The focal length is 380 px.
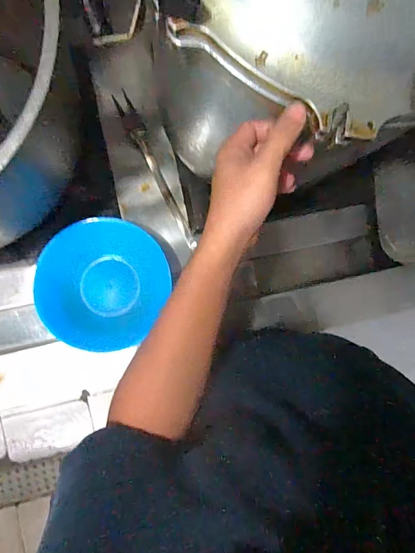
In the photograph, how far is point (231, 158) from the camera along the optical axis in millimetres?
337

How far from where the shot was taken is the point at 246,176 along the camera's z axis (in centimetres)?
31.7

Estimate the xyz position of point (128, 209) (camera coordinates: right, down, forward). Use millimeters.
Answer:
(-144, -123, 689)

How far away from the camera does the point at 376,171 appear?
0.692 metres

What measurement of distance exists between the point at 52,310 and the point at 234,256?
0.391 meters

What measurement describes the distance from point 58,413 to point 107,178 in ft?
2.989

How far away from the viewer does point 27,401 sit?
1246 millimetres

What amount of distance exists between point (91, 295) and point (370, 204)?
1.776ft

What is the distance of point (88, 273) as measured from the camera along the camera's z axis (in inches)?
25.18

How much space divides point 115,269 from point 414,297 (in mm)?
663

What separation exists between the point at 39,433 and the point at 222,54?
1.299m

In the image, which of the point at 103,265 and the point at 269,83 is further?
the point at 103,265

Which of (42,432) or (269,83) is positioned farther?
(42,432)

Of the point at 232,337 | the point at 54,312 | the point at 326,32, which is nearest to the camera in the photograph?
the point at 326,32

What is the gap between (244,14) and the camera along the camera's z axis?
11.92 inches

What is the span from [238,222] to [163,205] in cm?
40.0

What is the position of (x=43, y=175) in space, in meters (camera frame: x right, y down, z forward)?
(-0.268, -0.164, 0.616)

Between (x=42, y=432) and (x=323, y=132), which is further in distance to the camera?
(x=42, y=432)

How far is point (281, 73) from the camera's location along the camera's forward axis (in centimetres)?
31.7

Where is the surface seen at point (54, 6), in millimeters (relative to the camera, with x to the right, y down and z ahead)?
(-139, -245, 344)

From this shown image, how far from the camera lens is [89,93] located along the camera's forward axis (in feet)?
2.188

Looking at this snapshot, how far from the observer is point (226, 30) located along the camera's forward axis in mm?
309

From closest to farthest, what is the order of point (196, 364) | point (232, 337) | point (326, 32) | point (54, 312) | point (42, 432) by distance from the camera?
point (326, 32) → point (196, 364) → point (54, 312) → point (232, 337) → point (42, 432)
